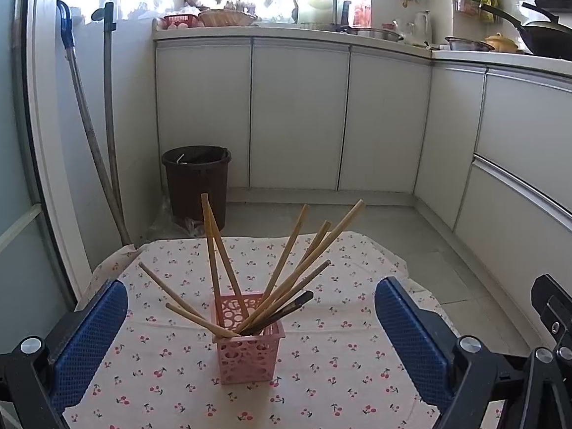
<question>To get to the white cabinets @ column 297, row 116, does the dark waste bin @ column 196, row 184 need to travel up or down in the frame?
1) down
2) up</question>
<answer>2</answer>
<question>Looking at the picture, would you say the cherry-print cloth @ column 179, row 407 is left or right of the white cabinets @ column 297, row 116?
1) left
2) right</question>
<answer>1</answer>
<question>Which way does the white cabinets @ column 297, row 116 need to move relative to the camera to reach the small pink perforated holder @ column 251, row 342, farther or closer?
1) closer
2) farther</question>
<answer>1</answer>
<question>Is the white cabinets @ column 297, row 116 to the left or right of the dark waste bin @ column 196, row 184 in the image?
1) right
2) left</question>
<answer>1</answer>
